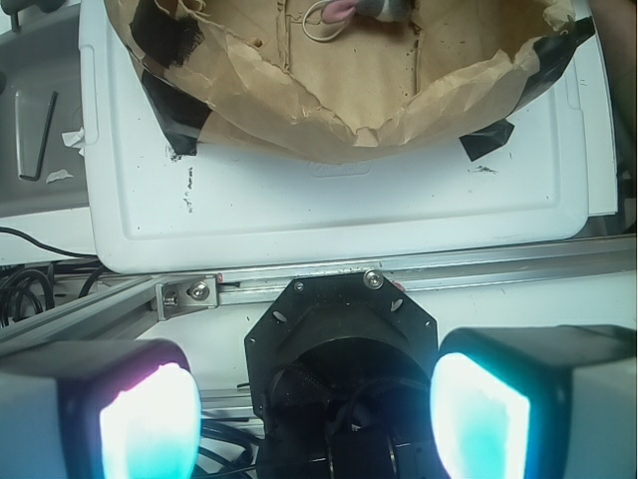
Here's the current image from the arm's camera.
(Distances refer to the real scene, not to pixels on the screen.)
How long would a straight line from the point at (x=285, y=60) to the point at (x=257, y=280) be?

Measured in 3D, the distance from the point at (x=285, y=60) to the point at (x=257, y=280) is 17.9 cm.

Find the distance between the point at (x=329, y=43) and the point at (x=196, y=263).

Measured point to point, the point at (x=329, y=43) and the point at (x=196, y=263) are 20.9 cm apart.

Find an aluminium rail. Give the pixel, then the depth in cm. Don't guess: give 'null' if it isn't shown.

(x=478, y=267), 26.7 cm

